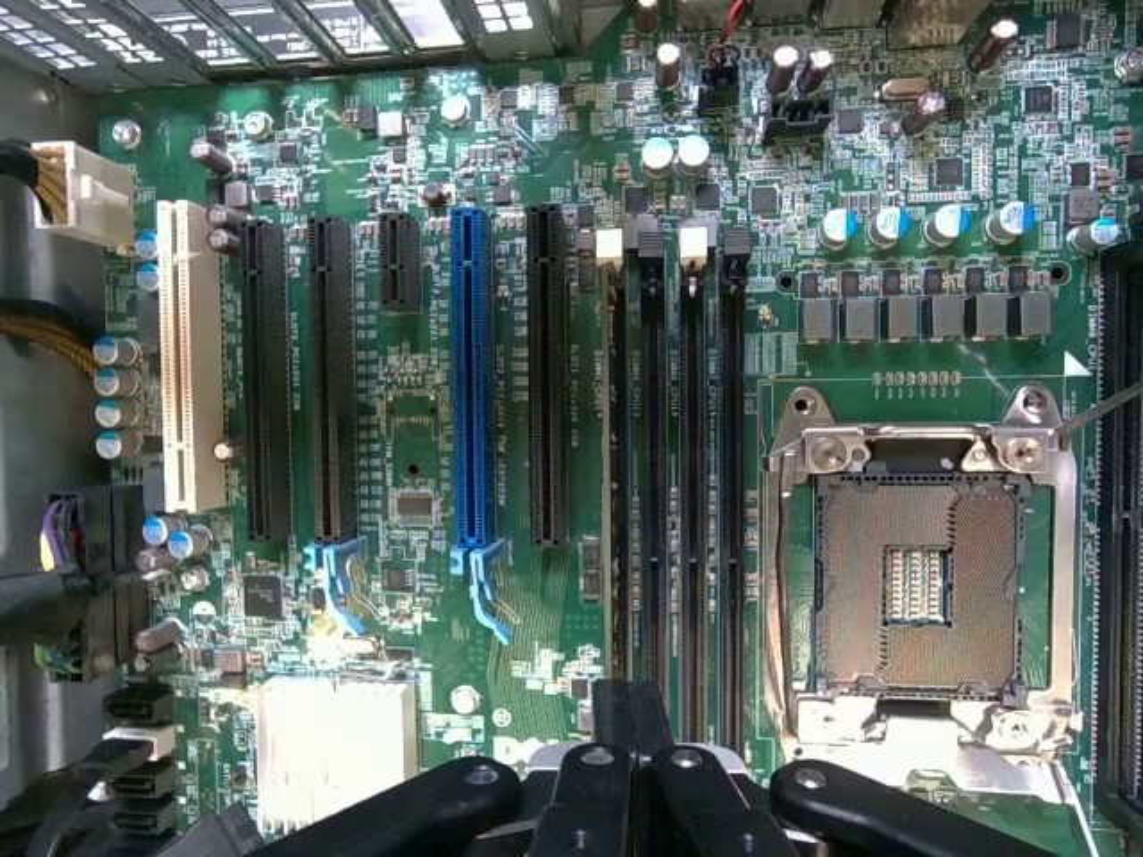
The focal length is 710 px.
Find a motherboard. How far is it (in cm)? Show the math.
Location: (668, 356)
Edge pixels: (104, 426), (1097, 426)
Size in the image = 1097 - 104 = 993 px
Physical size ≈ 27.1 cm
Distance from the camera = focal length * physical size / size in the image = 710 * 27.1 / 993 = 19.4 cm
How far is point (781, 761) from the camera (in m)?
0.189
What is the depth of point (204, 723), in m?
0.212
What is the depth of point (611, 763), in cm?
9.9
